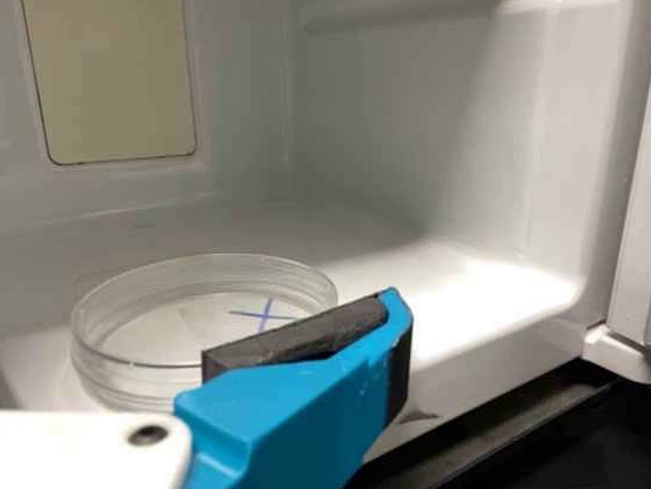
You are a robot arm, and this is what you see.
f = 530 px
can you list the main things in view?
petri dish, blue and black gripper jaw, white compartment

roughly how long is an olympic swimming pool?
an olympic swimming pool is 50 metres long.

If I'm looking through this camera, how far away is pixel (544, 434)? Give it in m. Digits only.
0.232

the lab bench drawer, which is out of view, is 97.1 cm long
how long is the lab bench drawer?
97.1 cm

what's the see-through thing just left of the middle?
a clear petri dish

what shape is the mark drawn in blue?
a cross, like an x

